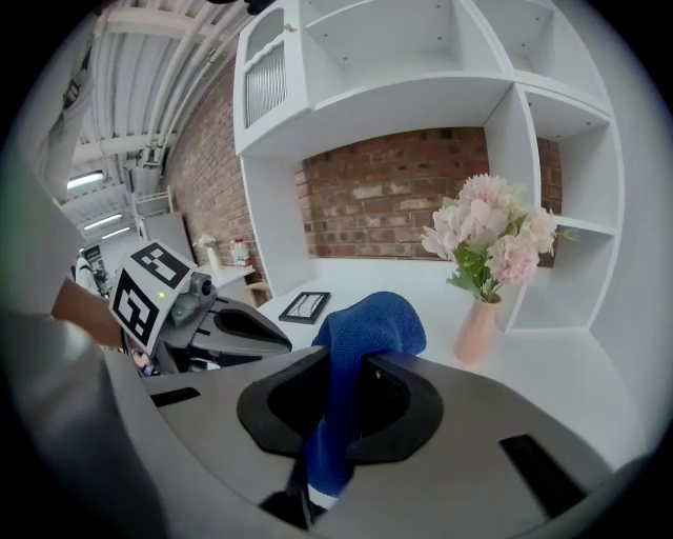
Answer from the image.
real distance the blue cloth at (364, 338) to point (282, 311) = 0.449 meters
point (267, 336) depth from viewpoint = 0.167 meters
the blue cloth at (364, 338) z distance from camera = 0.089 meters
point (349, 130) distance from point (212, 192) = 1.320 meters
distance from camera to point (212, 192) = 1.033 meters
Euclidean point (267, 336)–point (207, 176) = 1.620 meters
